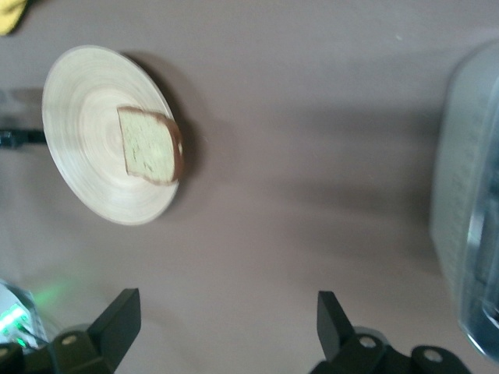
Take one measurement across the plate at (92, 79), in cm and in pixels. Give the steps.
Actual size ≈ 30.6 cm
Opposite edges: (102, 48), (115, 222)
Apparent size = √((115 − 102)² + (222 − 48)²) = 174 px
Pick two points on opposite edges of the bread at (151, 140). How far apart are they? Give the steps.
Actual size ≈ 11.4 cm
Opposite edges: (147, 111), (158, 184)
Apparent size = √((158 − 147)² + (184 − 111)²) = 74 px
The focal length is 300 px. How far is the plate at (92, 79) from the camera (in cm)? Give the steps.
Distance from the camera = focal length × actual size / apparent size = 300 × 30.6 / 174 = 52.8 cm
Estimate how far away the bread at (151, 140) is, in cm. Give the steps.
Distance from the camera = focal length × actual size / apparent size = 300 × 11.4 / 74 = 46.2 cm
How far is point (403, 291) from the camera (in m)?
0.438
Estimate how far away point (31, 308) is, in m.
0.922
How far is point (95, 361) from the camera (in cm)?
9.0
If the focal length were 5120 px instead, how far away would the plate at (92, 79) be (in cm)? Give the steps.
Distance from the camera = focal length × actual size / apparent size = 5120 × 30.6 / 174 = 900.4 cm
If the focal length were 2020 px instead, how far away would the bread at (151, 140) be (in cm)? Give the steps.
Distance from the camera = focal length × actual size / apparent size = 2020 × 11.4 / 74 = 311.2 cm
